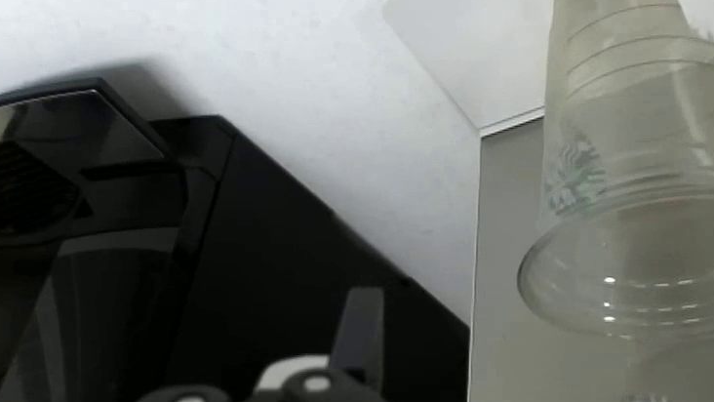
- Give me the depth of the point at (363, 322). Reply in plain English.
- Somewhere near 0.138 m.
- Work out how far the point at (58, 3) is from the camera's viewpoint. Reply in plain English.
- Maybe 0.389 m.
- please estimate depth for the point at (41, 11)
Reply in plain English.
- Close to 0.394 m.
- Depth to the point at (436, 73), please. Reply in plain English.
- 0.357 m, roughly.
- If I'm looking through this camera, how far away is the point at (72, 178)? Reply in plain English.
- The camera is 0.436 m from the point at (72, 178).
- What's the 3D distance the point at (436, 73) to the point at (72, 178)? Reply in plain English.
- That's roughly 0.222 m.
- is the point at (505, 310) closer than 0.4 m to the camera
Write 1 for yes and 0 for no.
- 1
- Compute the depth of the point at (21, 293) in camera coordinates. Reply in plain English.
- About 0.477 m from the camera.
